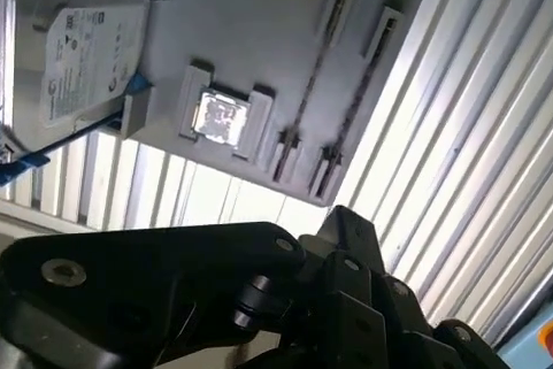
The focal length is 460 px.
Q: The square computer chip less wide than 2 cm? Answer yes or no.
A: no
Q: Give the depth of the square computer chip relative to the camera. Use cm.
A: 33.5
